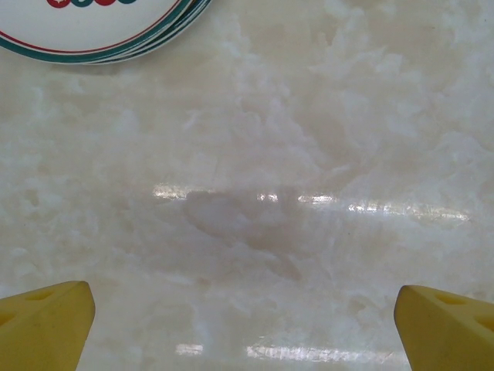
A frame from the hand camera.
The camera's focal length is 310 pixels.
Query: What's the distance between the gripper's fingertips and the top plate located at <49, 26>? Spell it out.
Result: twenty-three centimetres
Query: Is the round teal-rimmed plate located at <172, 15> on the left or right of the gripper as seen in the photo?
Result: left
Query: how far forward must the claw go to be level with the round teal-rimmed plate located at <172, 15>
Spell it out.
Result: fifteen centimetres
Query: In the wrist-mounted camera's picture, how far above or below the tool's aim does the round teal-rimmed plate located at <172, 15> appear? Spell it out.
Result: up by nine centimetres
